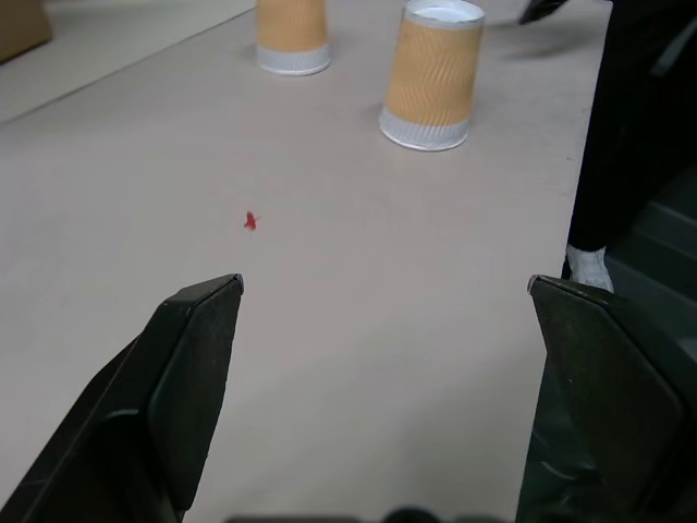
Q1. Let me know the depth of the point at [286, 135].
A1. 31.1 centimetres

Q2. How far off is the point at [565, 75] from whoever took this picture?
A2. 39.7 centimetres

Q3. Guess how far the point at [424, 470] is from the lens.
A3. 15.4 centimetres

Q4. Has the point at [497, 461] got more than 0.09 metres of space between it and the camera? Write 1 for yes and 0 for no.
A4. 1

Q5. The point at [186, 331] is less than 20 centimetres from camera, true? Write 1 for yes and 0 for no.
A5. 1

